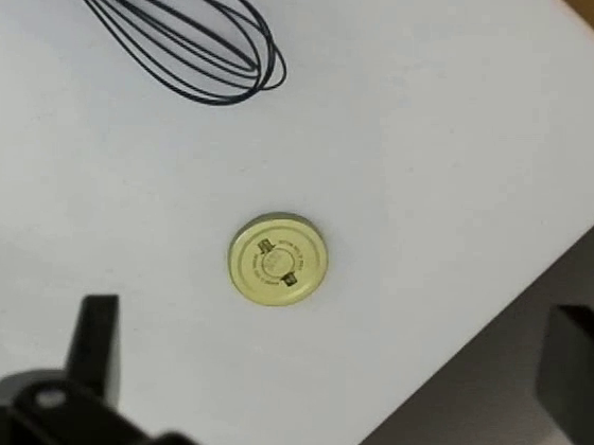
Question: True or false: from the camera, it is false that the whisk is left of the yellow-green lid?
Answer: False

Question: Should the camera swing right or left to carry the whisk away from the centre of the view?
Answer: Right

